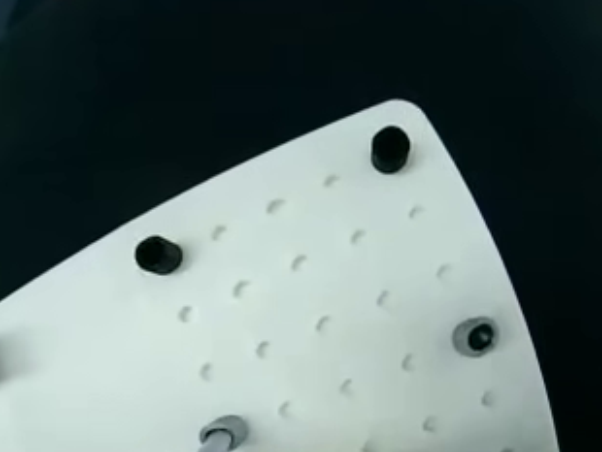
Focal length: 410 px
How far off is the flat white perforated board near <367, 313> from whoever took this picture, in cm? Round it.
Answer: Approximately 12 cm.
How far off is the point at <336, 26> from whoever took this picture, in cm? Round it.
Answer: Approximately 15 cm.
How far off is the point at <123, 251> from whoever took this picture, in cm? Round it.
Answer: Approximately 13 cm.
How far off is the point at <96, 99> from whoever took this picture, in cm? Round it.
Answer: Approximately 16 cm.
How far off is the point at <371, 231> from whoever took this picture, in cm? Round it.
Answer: Approximately 12 cm.
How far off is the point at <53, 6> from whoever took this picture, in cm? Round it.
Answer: Approximately 19 cm.
